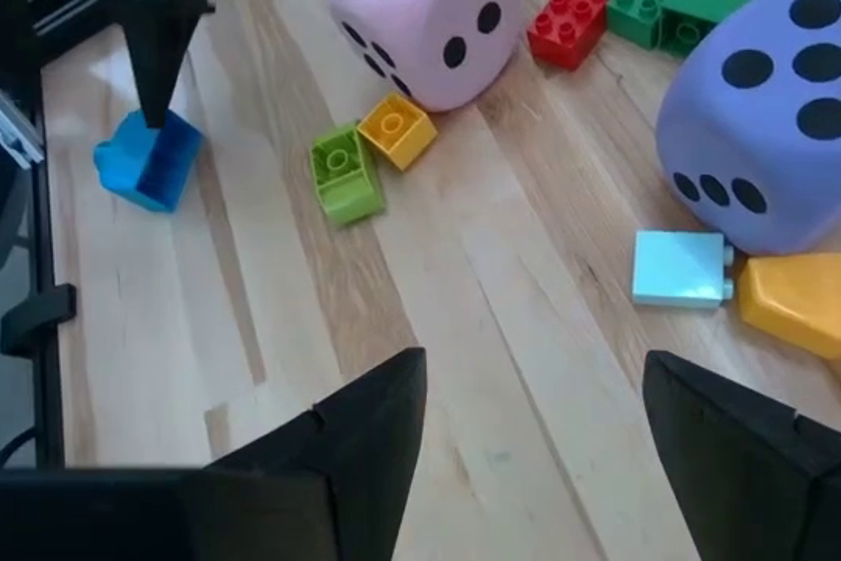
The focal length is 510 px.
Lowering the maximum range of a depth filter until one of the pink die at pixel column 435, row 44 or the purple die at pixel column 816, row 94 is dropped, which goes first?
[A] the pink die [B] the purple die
[A] the pink die

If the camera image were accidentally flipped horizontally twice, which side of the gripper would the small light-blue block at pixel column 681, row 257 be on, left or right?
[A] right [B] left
[A] right

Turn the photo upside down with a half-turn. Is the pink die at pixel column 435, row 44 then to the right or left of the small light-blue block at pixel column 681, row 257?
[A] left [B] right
[B] right

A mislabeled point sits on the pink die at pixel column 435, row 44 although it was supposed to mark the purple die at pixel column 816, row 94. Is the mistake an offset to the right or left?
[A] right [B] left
[B] left

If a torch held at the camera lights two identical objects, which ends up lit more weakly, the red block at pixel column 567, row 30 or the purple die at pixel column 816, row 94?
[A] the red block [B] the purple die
[A] the red block

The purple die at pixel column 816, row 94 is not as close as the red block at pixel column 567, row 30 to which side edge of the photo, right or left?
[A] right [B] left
[B] left

